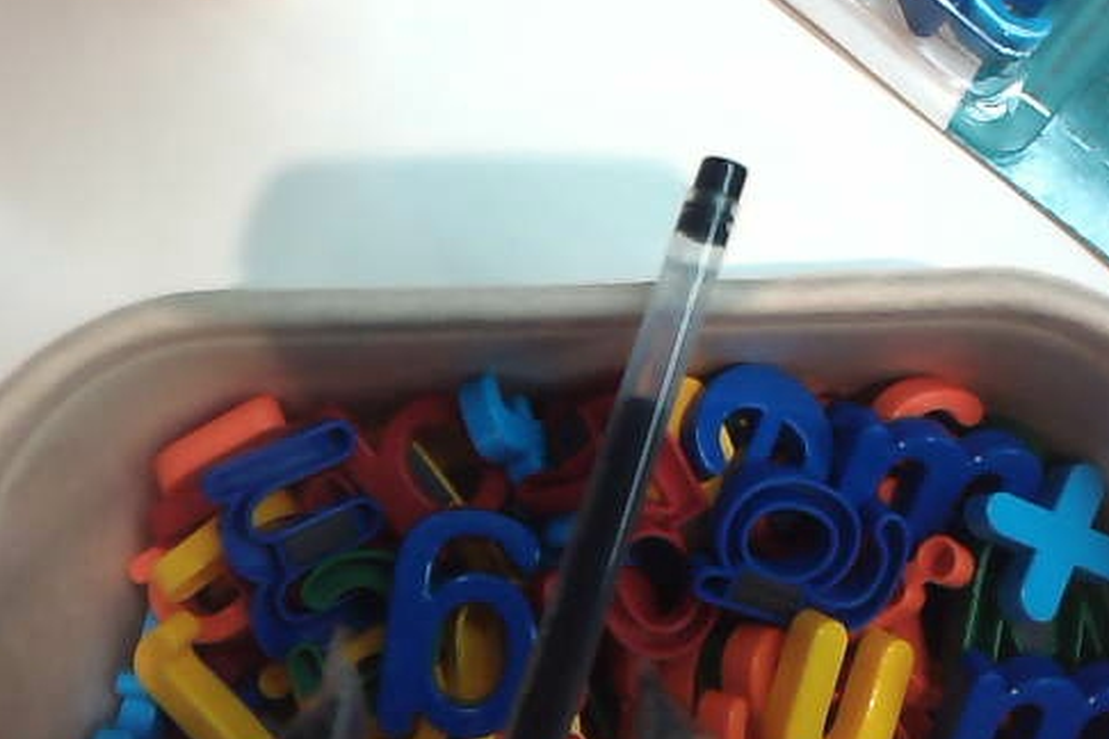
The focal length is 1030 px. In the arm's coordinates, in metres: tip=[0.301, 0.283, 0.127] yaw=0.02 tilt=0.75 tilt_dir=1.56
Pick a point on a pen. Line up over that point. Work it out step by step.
Pen: pixel (612, 509)
Where the gripper would land: (522, 620)
Error right in the picture: about 0.012 m
Error up in the picture: about 0.017 m
Picture right, in the arm's axes = (cos(yaw), sin(yaw)) = (cos(0.02), sin(0.02)) = (1.000, 0.020)
Picture up, in the arm's axes = (-sin(yaw), cos(yaw)) = (-0.020, 1.000)
Move = error right * picture right + error up * picture up = 0.012 * (1.000, 0.020) + 0.017 * (-0.020, 1.000) = (0.012, 0.017) m
Target = tip + move = (0.301, 0.283) + (0.012, 0.017) = (0.313, 0.300) m
Length of the move = sqrt(0.012^2 + 0.017^2) = 0.021 m
Lined up already (within 0.02 m)? 0.021 >= 0.02, so no
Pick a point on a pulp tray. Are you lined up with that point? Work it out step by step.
Pulp tray: pixel (33, 432)
Where the gripper would land: (522, 620)
Error right in the picture: about -0.067 m
Error up in the picture: about 0.026 m
Picture right, in the arm's axes = (cos(yaw), sin(yaw)) = (cos(0.02), sin(0.02)) = (1.000, 0.020)
Picture up, in the arm's axes = (-sin(yaw), cos(yaw)) = (-0.020, 1.000)
Move = error right * picture right + error up * picture up = -0.067 * (1.000, 0.020) + 0.026 * (-0.020, 1.000) = (-0.068, 0.025) m
Target = tip + move = (0.301, 0.283) + (-0.068, 0.025) = (0.233, 0.308) m
Length of the move = sqrt((-0.068)^2 + 0.025^2) = 0.072 m
Lined up (within 0.02 m)? 0.072 >= 0.02, so no
